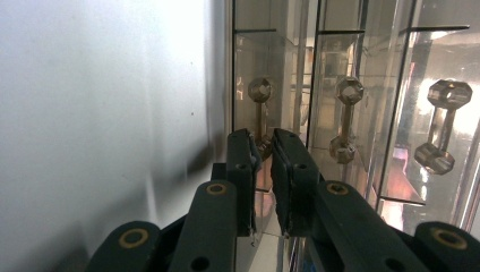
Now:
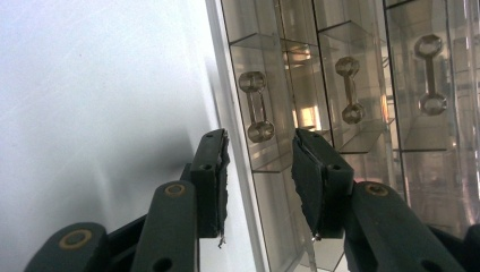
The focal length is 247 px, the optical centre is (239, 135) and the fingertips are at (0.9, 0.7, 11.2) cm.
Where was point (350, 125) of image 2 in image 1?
[336, 161]
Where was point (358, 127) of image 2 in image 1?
[346, 169]
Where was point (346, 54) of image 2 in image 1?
[351, 76]
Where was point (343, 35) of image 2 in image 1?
[352, 47]
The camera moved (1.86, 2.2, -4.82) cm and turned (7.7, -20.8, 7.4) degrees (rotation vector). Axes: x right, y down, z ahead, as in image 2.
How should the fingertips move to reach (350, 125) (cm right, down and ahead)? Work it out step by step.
Same point in image 1: (336, 161)
Lens distortion: small
With the camera's turn undone = (336, 161) rotated by (-7.7, 20.8, -7.4) degrees = (474, 184)
Disparity in x = 474 - 350 = 124 px
Pixels from centre = 474 - 239 = 235 px
Depth = (focal length * move right - pixels from centre * move ahead) / disparity = (247 * 1.86 - 235 * (-4.82)) / 124 = (459.42 - (-1132.7)) / 124 = 1592.12 / 124 = 12.8 cm
Right of the camera = (x - centre x) * depth / focal length = (350 - 239) * 12.8 / 247 = 5.8 cm
Down from the camera = (y - centre y) * depth / focal length = (125 - 135) * 12.8 / 247 = -0.5 cm
Offset = (right, down, depth) - fingertips = (5.8, -0.5, 12.8) - (0.9, 0.7, 11.2) = (4.9, -1.2, 1.6) cm
Between the fingers? no
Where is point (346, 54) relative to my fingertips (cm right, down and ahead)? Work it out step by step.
Same point in image 1: (351, 76)
Lens distortion: small
With the camera's turn undone = (351, 76) rotated by (-7.7, 20.8, -7.4) degrees = (471, 75)
Disparity in x = 471 - 346 = 125 px
Pixels from centre = 471 - 239 = 232 px
Depth = (focal length * move right - pixels from centre * move ahead) / disparity = (247 * 1.86 - 232 * (-4.82)) / 125 = (459.42 - (-1118.24)) / 125 = 1577.66 / 125 = 12.6 cm
Right of the camera = (x - centre x) * depth / focal length = (346 - 239) * 12.6 / 247 = 5.5 cm
Down from the camera = (y - centre y) * depth / focal length = (54 - 135) * 12.6 / 247 = -4.1 cm
Offset = (right, down, depth) - fingertips = (5.5, -4.1, 12.6) - (0.9, 0.7, 11.2) = (4.6, -4.8, 1.4) cm
Between the fingers? no
